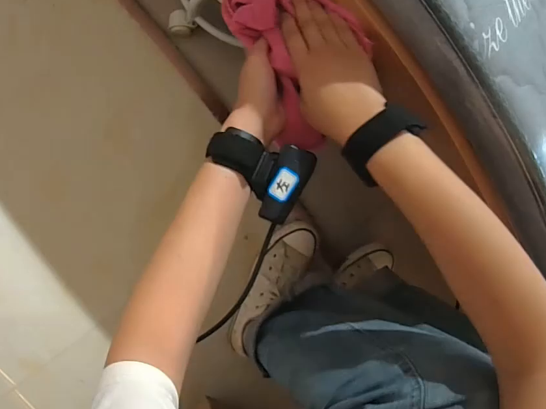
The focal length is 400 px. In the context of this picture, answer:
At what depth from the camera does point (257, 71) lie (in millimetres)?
357

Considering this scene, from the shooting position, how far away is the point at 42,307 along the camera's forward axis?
0.572m

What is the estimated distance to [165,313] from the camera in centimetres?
28.4

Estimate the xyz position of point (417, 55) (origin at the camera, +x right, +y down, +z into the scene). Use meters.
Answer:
(0.133, -0.129, 0.325)

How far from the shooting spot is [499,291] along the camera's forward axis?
23.9cm

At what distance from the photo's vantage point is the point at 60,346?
59.0 cm

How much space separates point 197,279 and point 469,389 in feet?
0.764

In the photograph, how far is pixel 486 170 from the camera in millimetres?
348

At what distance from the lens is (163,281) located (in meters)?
0.290

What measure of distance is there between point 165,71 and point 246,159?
0.378 m

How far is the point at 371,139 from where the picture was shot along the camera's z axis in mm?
297

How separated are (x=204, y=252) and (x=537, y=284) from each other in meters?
0.255

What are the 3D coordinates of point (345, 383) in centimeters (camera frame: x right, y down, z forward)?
(6.7, 15.4, 32.0)

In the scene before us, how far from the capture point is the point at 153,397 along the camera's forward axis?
0.237 meters

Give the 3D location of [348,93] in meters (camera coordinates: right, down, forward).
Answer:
(0.062, -0.087, 0.307)

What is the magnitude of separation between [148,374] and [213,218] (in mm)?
133
